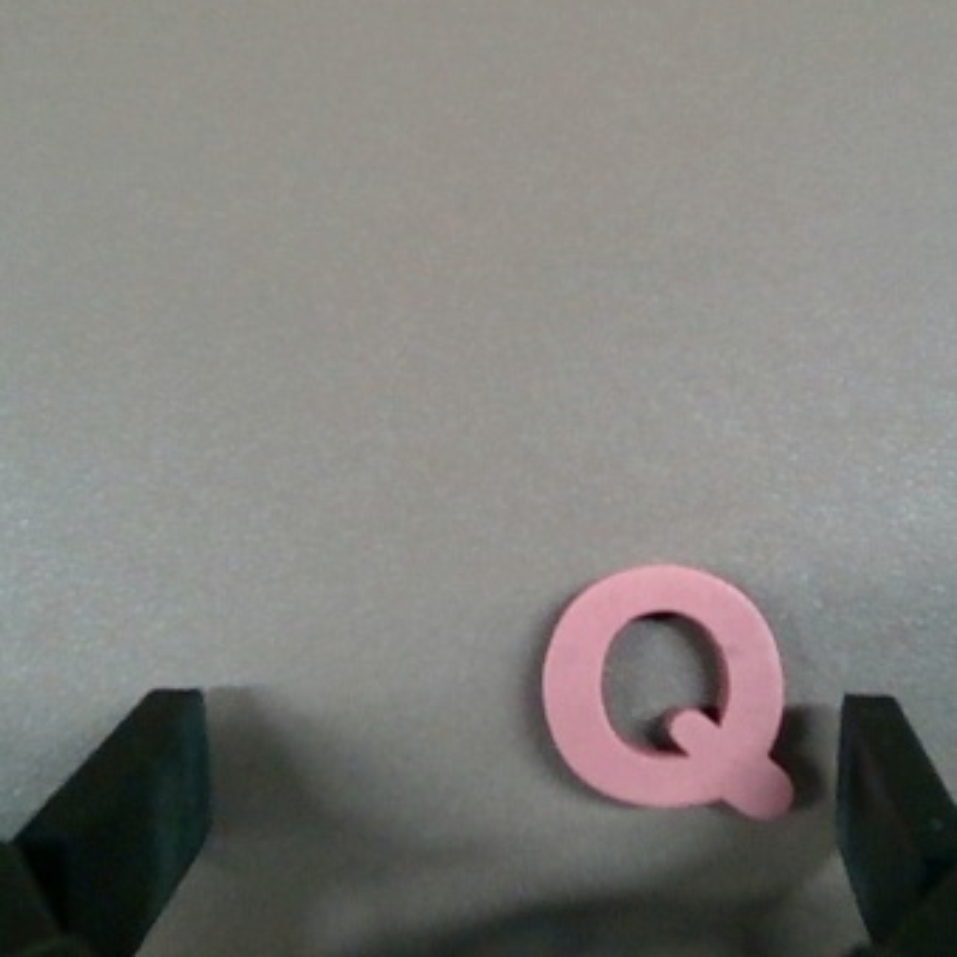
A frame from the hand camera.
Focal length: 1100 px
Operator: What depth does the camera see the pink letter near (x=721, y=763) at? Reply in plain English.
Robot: Seen from the camera, the pink letter near (x=721, y=763) lies at a depth of 5.7 inches.
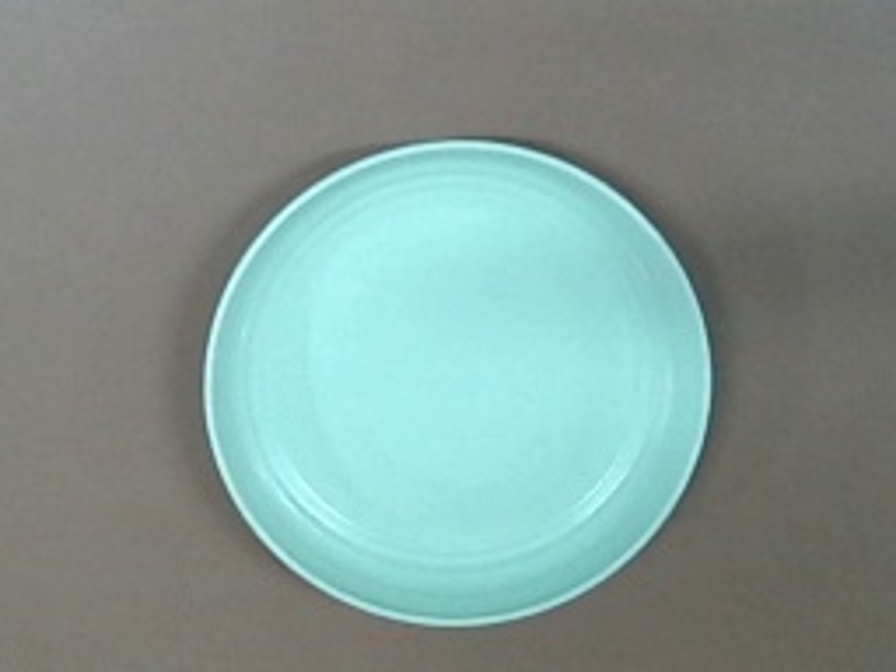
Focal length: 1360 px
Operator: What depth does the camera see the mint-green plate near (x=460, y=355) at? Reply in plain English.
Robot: Seen from the camera, the mint-green plate near (x=460, y=355) lies at a depth of 21.9 inches.
